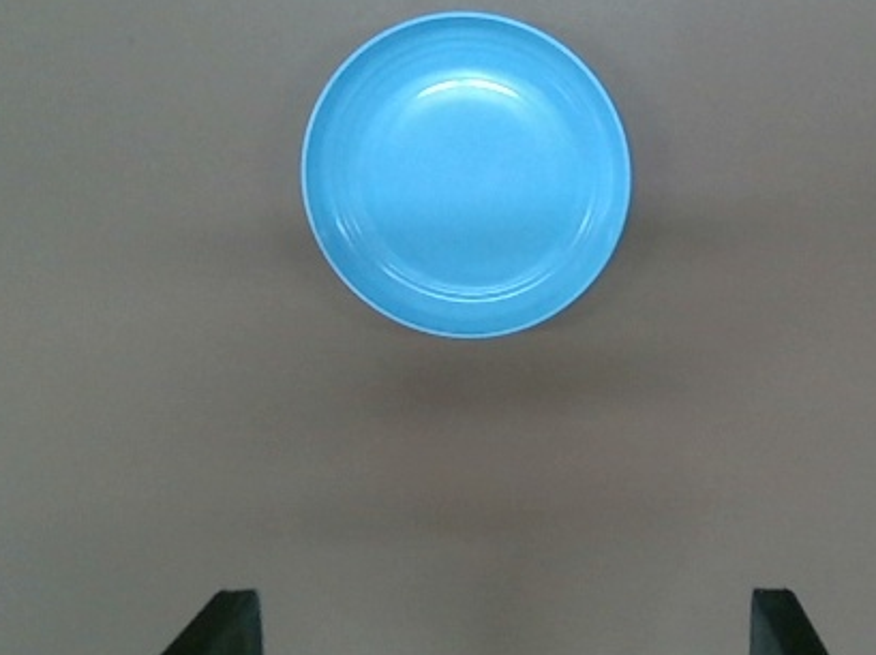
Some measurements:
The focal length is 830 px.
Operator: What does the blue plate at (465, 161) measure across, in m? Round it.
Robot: 0.20
